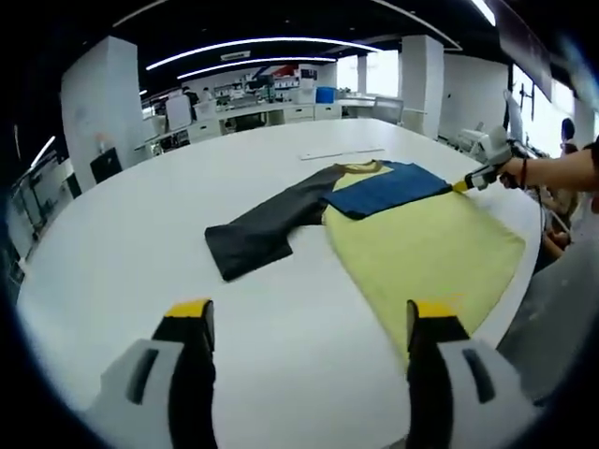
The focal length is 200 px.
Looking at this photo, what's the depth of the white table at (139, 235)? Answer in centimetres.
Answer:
29.8
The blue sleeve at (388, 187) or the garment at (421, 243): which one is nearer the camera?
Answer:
garment
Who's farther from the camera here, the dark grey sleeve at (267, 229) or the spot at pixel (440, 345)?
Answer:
dark grey sleeve at (267, 229)
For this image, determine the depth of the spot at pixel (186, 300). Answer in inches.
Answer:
7.7
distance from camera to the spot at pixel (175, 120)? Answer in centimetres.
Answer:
168.5
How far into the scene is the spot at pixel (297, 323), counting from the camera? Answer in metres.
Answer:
0.181
